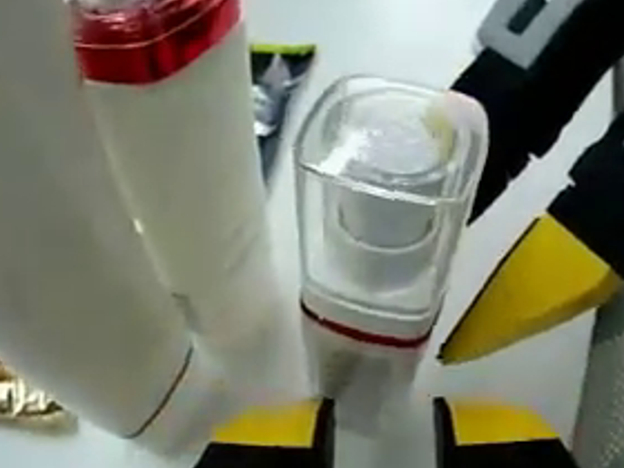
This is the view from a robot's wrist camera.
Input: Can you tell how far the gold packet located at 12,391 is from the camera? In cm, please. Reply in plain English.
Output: Roughly 15.9 cm from the viewpoint.
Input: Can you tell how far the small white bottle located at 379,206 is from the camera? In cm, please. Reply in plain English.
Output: Roughly 6.6 cm from the viewpoint.
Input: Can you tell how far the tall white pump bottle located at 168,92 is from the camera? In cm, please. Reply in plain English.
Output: Roughly 8.6 cm from the viewpoint.
